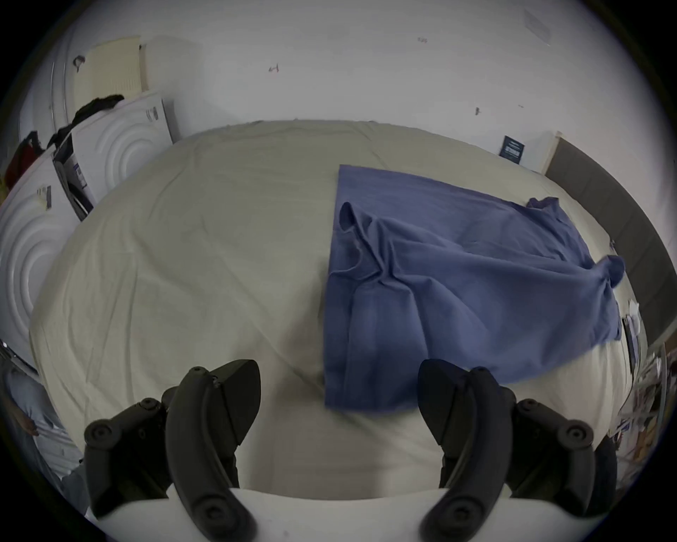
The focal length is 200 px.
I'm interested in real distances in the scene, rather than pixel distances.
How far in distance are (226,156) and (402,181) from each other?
1.271ft

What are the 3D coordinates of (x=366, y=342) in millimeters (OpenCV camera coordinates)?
(20, 51, 140)

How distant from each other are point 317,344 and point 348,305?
44 mm

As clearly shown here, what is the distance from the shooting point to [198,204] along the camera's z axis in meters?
0.239

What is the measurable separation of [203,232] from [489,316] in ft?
1.060

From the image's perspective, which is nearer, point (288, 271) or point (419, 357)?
point (419, 357)

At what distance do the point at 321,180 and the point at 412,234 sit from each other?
0.159 meters

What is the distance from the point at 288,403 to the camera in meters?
0.110

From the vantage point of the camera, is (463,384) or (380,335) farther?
(380,335)

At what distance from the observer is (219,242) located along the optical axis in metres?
0.191

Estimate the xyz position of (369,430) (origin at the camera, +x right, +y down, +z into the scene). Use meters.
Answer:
(0.019, 0.101, 0.100)

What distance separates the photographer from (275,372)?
0.121 meters

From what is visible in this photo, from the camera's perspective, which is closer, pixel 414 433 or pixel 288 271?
pixel 414 433

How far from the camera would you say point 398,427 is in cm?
10.1

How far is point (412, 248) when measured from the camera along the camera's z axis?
7.55 inches

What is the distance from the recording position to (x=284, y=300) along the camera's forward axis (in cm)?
15.5

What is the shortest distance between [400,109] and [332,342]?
1028 mm

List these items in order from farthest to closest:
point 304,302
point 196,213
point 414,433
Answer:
1. point 196,213
2. point 304,302
3. point 414,433

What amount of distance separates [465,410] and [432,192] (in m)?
0.297

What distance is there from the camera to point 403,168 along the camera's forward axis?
0.331 metres

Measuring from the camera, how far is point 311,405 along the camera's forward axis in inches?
4.32

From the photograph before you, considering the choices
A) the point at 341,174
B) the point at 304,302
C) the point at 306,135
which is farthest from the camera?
the point at 306,135

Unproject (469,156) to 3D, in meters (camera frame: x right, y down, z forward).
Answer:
(0.438, -0.387, 0.504)
